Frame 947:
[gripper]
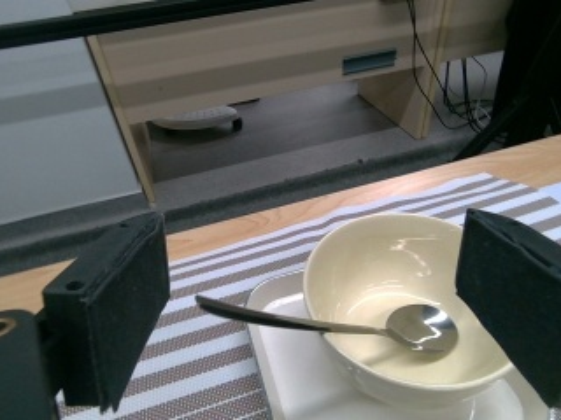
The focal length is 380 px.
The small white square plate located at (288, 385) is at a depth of 239 mm.
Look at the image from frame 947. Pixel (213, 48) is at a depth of 1182 mm.
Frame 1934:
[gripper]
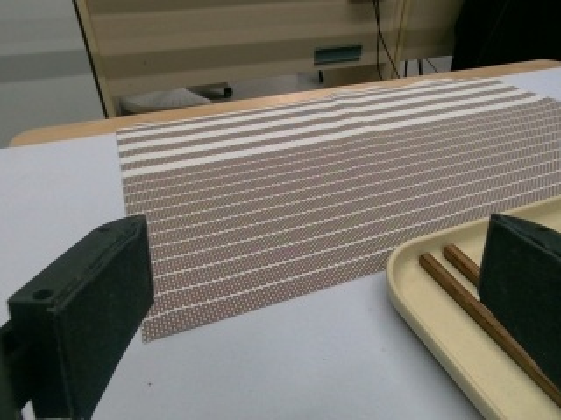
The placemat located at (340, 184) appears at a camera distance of 274 mm.
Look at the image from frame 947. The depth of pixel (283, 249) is 342 mm.
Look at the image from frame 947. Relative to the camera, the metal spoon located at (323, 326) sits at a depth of 193 mm.
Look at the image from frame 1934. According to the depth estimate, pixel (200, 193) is 266 mm from the camera.
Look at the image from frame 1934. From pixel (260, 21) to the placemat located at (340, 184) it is 1240 mm.
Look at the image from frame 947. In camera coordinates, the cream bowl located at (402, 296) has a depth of 266 mm.
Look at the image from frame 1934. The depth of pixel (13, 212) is 247 mm.
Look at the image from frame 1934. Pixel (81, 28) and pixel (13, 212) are 1118 mm apart.
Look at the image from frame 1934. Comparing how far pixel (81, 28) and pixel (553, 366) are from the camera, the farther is pixel (81, 28).
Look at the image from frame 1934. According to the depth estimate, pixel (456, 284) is 187 mm from the camera.
